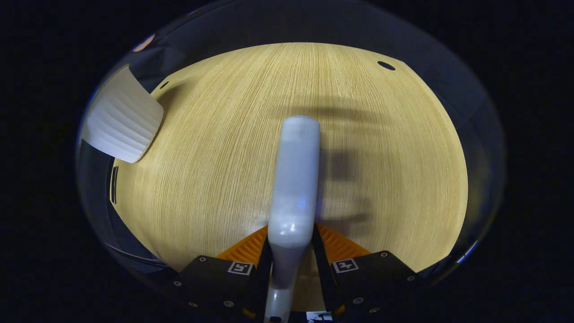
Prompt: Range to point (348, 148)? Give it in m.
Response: 0.172

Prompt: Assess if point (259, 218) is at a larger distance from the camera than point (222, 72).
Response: No.

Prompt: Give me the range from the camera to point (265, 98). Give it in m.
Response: 0.214

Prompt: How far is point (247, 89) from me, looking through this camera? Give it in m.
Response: 0.229

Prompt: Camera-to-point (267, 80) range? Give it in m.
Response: 0.235

